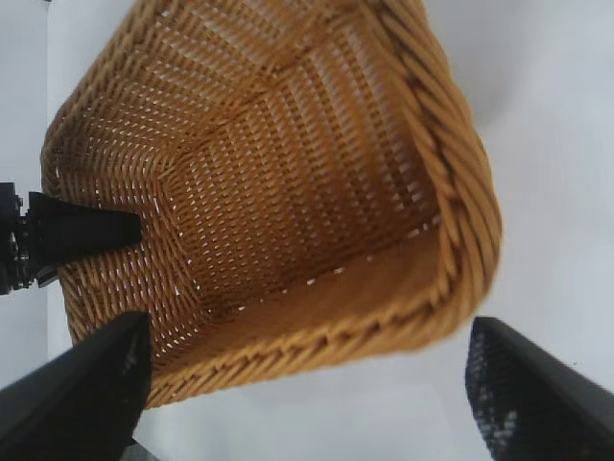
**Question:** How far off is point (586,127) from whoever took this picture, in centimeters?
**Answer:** Depth: 24.5 cm.

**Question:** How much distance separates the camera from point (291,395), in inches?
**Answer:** About 14.7 in from the camera.

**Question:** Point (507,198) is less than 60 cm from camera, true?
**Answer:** Yes.

